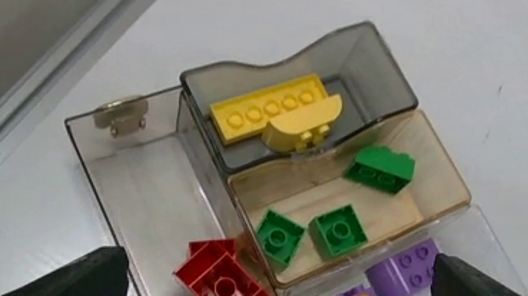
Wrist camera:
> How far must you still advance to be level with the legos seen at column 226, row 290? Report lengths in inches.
3.9
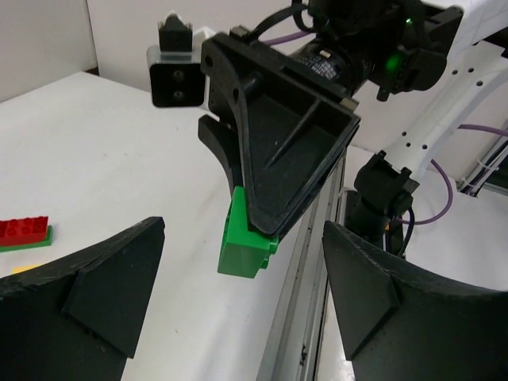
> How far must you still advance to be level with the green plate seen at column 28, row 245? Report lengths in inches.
5.1
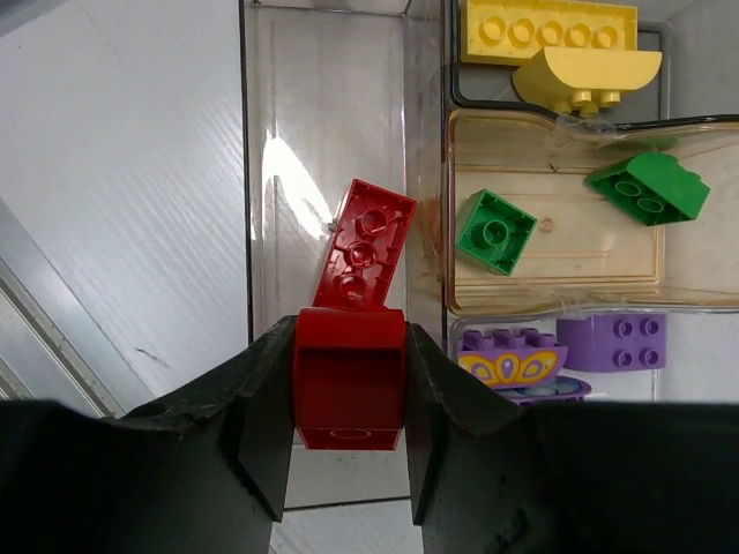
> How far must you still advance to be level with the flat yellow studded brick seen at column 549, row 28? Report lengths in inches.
6.5
